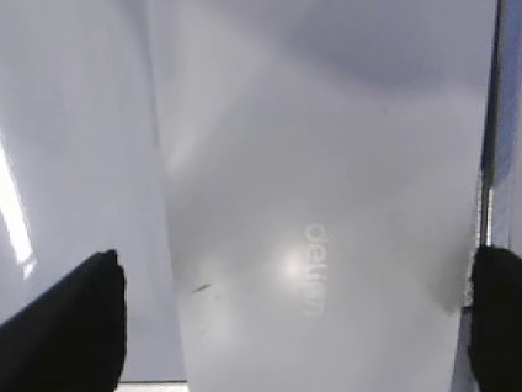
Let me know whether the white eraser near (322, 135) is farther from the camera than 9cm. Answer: yes
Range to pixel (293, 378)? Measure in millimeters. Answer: approximately 147mm
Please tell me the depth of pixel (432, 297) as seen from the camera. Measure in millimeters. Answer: approximately 134mm
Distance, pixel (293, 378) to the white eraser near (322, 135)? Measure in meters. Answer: approximately 0.062m
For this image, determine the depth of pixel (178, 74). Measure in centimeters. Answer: approximately 11.8cm
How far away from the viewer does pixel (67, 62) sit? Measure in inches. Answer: approximately 6.2in
